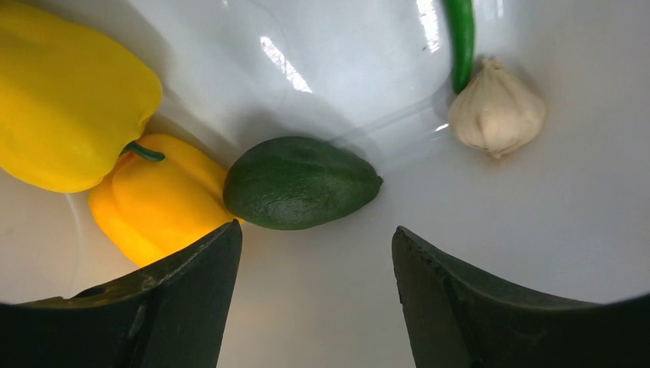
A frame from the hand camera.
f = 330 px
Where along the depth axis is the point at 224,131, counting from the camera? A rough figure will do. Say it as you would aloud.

two hundred fifteen millimetres

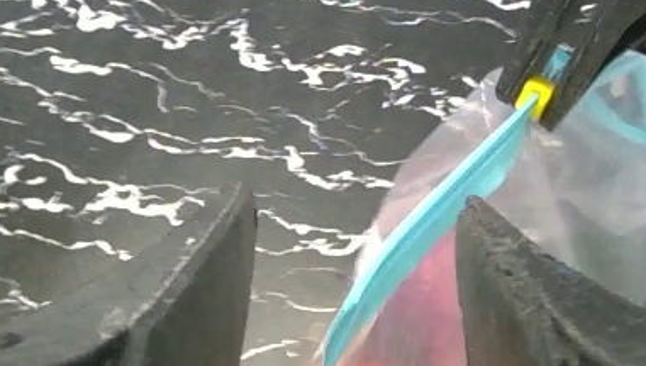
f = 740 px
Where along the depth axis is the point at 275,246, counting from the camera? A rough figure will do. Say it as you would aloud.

five hundred five millimetres

